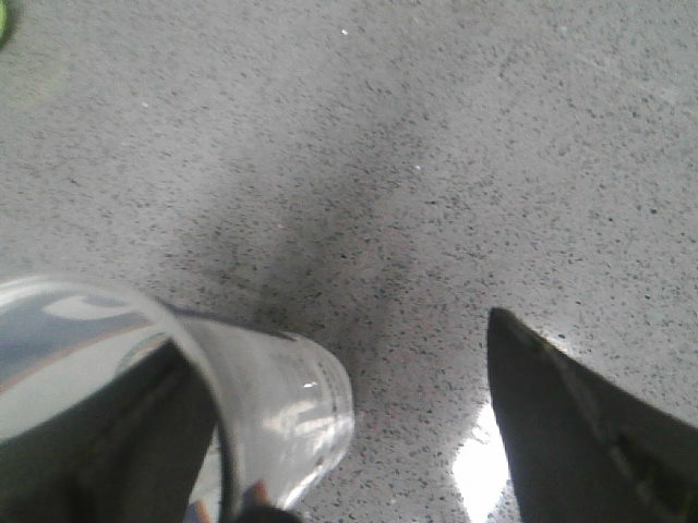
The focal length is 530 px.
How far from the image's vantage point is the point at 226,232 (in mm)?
326

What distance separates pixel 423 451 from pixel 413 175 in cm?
15.4

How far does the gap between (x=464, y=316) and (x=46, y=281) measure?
257 millimetres

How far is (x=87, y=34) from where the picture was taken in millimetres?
365

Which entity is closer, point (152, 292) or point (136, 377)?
point (136, 377)

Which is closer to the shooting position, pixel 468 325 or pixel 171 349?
pixel 171 349

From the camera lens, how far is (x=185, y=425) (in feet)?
0.326

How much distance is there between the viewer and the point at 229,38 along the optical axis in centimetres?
35.0

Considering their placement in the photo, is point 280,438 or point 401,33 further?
point 401,33

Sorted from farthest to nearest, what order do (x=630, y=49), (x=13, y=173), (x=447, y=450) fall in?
(x=13, y=173) > (x=630, y=49) > (x=447, y=450)

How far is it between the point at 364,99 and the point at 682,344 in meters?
0.221

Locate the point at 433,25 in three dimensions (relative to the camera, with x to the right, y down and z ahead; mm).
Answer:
(52, -131, 332)

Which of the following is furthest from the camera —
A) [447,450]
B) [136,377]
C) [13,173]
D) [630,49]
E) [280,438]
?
[13,173]

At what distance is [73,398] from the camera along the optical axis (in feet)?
0.440

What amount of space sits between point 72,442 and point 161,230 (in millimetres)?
274

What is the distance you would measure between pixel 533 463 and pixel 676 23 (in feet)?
1.023

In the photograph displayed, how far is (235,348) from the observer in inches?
5.56

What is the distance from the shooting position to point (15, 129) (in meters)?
0.361

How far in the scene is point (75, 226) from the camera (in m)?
0.341

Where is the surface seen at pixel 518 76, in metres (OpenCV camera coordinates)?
(0.100, -0.095, 0.318)

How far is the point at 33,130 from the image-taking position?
0.359m

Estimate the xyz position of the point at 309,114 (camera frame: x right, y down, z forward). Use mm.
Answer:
(-25, -76, 332)

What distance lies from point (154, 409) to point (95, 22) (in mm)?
359
